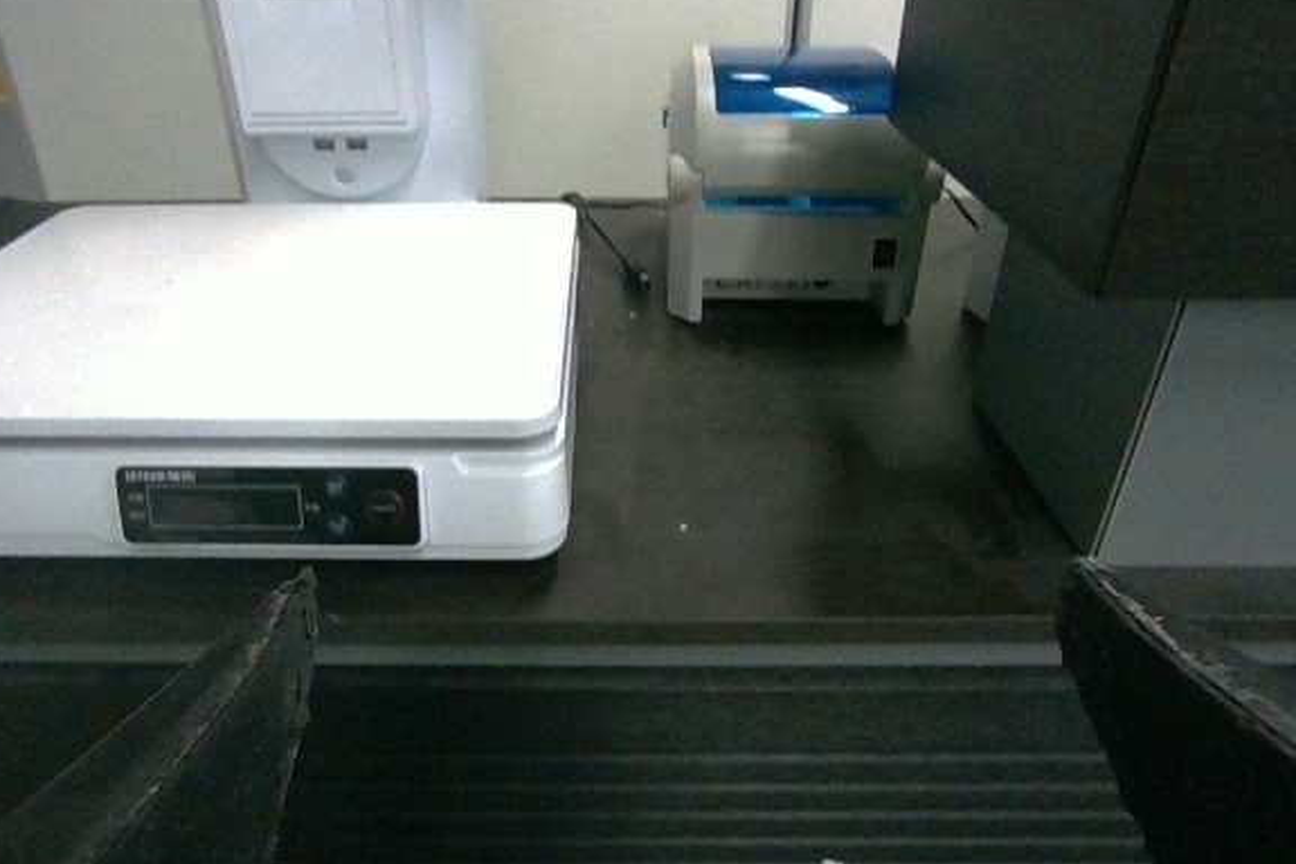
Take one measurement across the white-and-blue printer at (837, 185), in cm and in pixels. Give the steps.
True size ~ 18.7 cm
Endpoints: (668, 183), (942, 187)
Size in pixels = sqrt((942 - 668)**2 + (187 - 183)**2) = 274 px
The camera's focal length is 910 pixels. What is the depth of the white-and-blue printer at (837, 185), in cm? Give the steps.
Depth = focal length * true size / size in pixels = 910 * 18.7 / 274 = 62.1 cm
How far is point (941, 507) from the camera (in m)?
0.47
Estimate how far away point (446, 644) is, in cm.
40.4
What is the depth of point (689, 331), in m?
0.65
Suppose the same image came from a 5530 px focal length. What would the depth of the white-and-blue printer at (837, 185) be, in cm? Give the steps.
Depth = focal length * true size / size in pixels = 5530 * 18.7 / 274 = 377.4 cm
